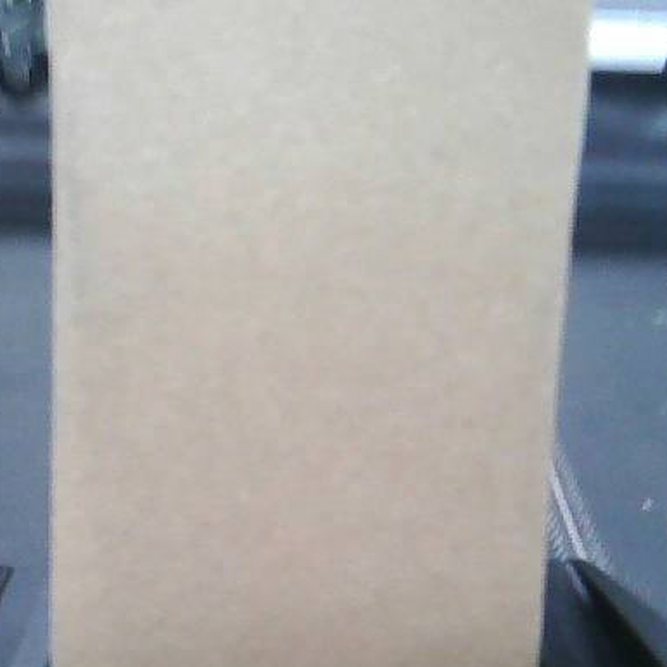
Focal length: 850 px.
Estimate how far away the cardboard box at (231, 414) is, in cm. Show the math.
Actual size ≈ 4.8 cm
Endpoints: (54, 414), (553, 414)
Size in pixels = 553 − 54 = 499 px
Distance from the camera = focal length × actual size ÷ size in pixels = 850 × 4.8 ÷ 499 = 8.2 cm
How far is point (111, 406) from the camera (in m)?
0.081
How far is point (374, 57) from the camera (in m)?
0.079
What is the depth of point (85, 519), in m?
0.082
